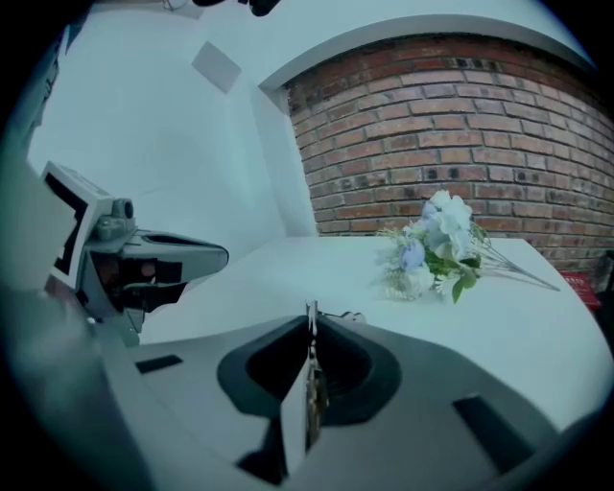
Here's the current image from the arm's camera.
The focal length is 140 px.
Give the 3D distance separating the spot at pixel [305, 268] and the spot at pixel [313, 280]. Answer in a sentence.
My estimate is 54 millimetres.

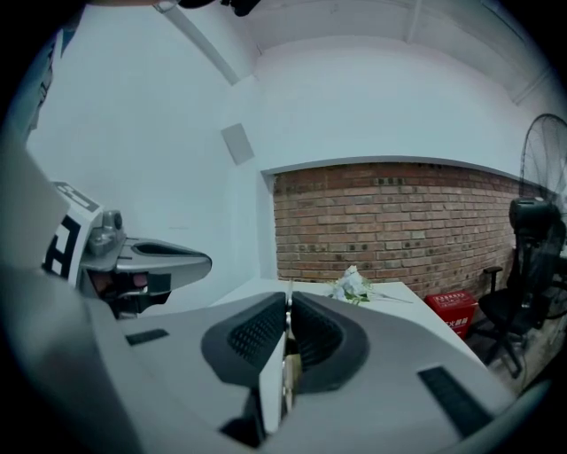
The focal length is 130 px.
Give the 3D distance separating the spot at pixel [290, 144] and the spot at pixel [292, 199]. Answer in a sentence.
My estimate is 349 millimetres.

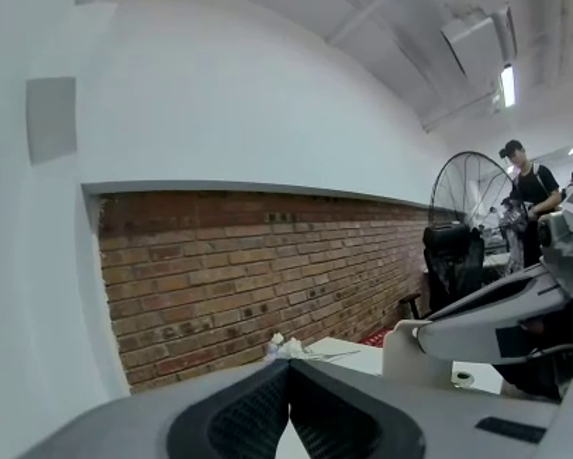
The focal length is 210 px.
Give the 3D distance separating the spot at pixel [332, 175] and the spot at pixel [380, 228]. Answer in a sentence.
My estimate is 717 millimetres.

